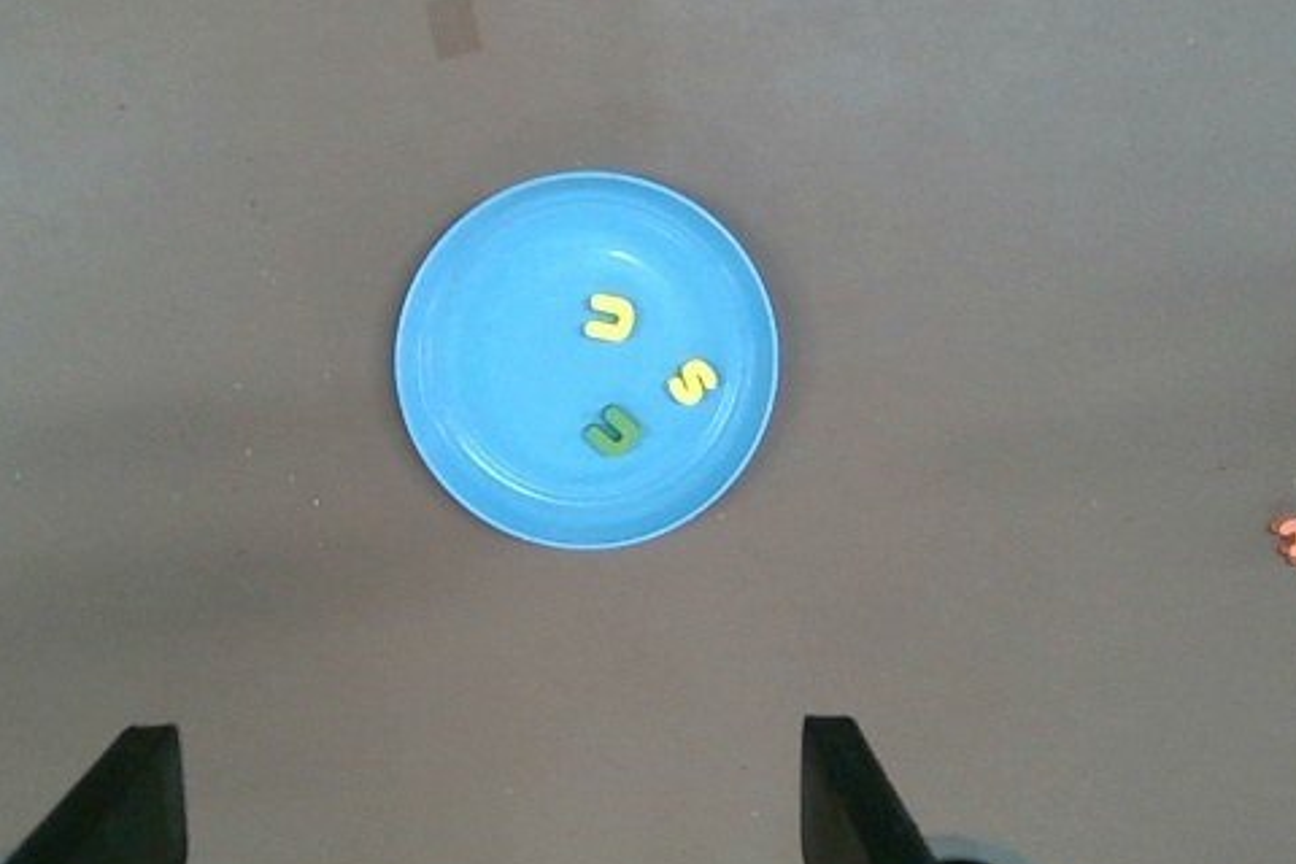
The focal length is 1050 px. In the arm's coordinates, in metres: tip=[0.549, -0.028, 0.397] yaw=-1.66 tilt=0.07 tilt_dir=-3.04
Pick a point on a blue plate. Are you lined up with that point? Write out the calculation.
Blue plate: pixel (560, 430)
Where the gripper would land: (535, 348)
Error right in the image ~ 0.012 m
Error up in the image ~ -0.045 m
Image right, in the arm's axes = (cos(yaw), sin(yaw)) = (cos(-1.66), sin(-1.66)) = (-0.089, -0.996)
Image up, in the arm's axes = (-sin(yaw), cos(yaw)) = (0.996, -0.089)
Move = error right * image right + error up * image up = 0.012 * (-0.089, -0.996) + (-0.045) * (0.996, -0.089) = (-0.046, -0.008) m
New position = tip + move = (0.549, -0.028) + (-0.046, -0.008) = (0.503, -0.036) m
Distance to move = sqrt((-0.046)**2 + (-0.008)**2) = 0.047 m
Lined up (within 0.02 m)? 0.047 >= 0.02, so no
